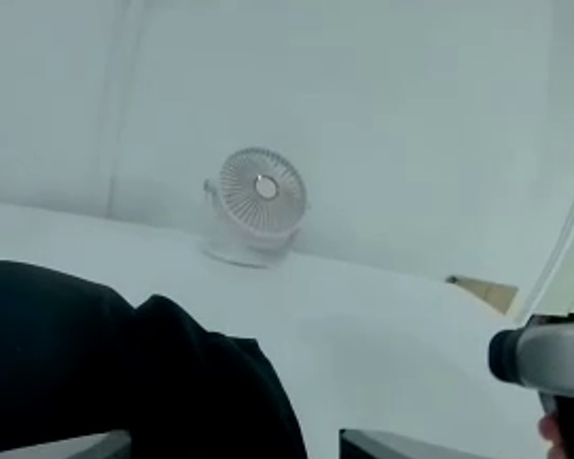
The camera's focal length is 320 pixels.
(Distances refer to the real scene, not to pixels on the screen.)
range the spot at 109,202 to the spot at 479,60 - 100.7 centimetres.
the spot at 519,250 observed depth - 127.6 centimetres.
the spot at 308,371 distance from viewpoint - 30.0 centimetres.
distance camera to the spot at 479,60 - 81.6 centimetres.
